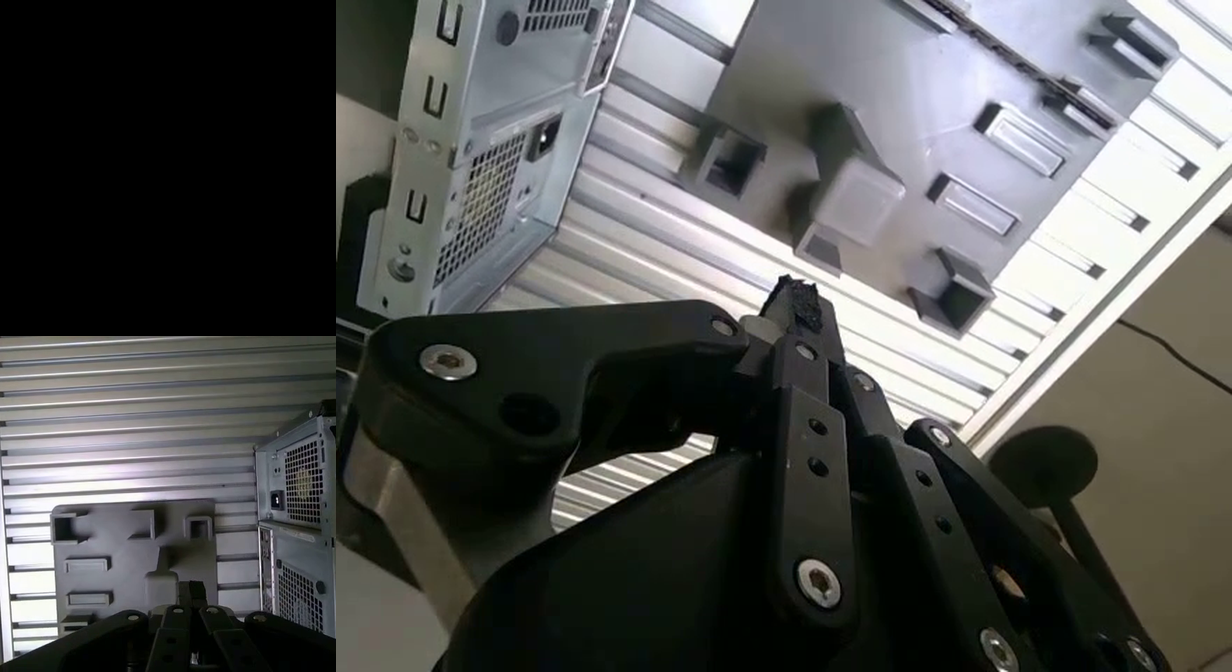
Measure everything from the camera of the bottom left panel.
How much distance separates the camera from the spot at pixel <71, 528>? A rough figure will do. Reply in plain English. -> The spot at pixel <71, 528> lies at roughly 37 centimeters from the camera.
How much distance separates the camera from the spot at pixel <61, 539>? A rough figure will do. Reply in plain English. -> The spot at pixel <61, 539> lies at roughly 34 centimeters from the camera.
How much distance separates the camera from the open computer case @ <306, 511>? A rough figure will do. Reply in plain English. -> The open computer case @ <306, 511> lies at roughly 26 centimeters from the camera.
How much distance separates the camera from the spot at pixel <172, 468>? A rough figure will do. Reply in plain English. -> The spot at pixel <172, 468> lies at roughly 37 centimeters from the camera.
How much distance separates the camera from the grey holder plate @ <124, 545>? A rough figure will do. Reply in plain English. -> The grey holder plate @ <124, 545> lies at roughly 37 centimeters from the camera.
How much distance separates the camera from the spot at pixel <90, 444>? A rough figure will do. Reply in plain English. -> The spot at pixel <90, 444> lies at roughly 37 centimeters from the camera.
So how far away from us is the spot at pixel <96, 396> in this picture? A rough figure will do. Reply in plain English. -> Looking through the camera, the spot at pixel <96, 396> is about 37 centimeters away.
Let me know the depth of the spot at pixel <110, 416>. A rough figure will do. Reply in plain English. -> The spot at pixel <110, 416> appears at a camera distance of 37 centimeters.
